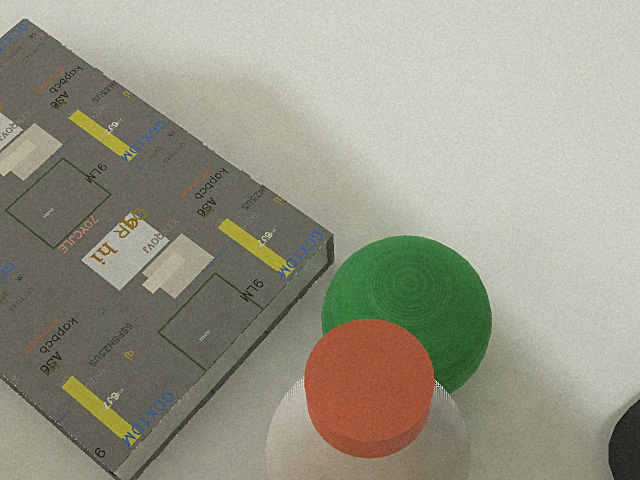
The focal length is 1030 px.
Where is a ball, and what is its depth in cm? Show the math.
Location: (417, 301)
Opposite edges: (338, 269), (489, 338)
Size in pixels = √((489 - 338)² + (338 - 269)²) = 166 px
Actual size ≈ 6.3 cm
Depth = focal length · actual size / size in pixels = 1030 · 6.3 / 166 = 39.1 cm
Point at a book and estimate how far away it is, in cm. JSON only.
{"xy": [129, 257], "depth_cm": 43.1}
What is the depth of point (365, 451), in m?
0.237
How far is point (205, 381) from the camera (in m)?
0.417
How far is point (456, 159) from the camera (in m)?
0.479
